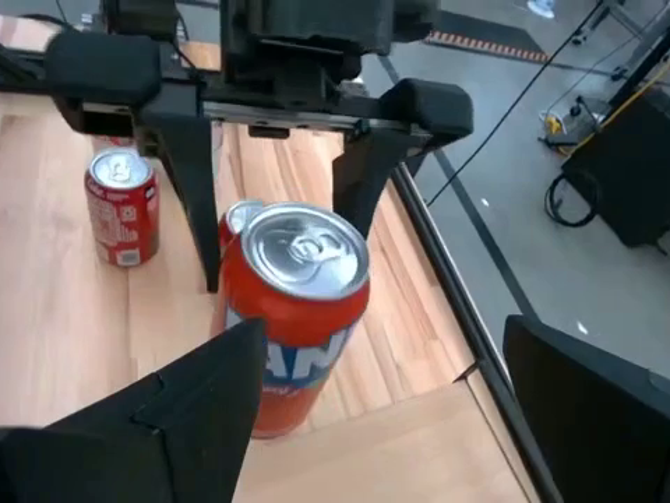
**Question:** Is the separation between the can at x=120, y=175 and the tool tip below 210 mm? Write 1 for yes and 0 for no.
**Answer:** 0

